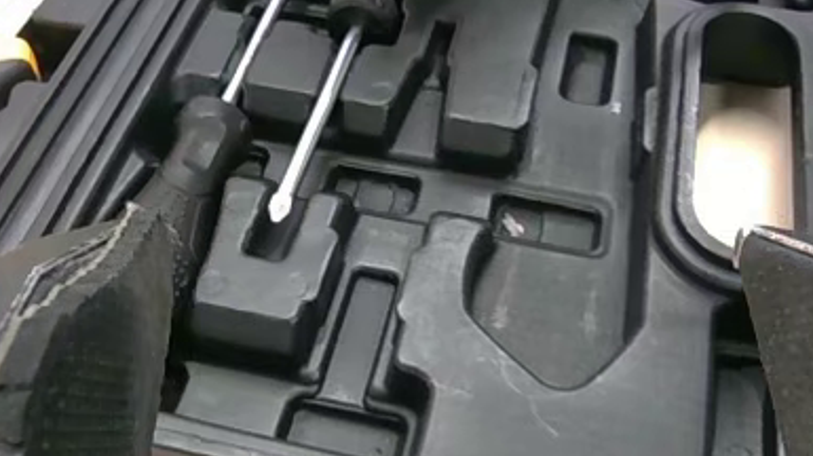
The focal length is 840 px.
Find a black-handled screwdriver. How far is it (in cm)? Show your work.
Location: (180, 193)
Edges: (183, 111), (248, 136)
Apparent span = √((248 − 183)² + (136 − 111)²) = 70 px
Real span ≈ 1.8 cm
Distance from the camera = focal length × real span / apparent span = 840 × 1.8 / 70 = 21.6 cm
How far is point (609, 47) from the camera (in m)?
0.249
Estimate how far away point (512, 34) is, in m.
0.231
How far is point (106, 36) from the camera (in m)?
0.220
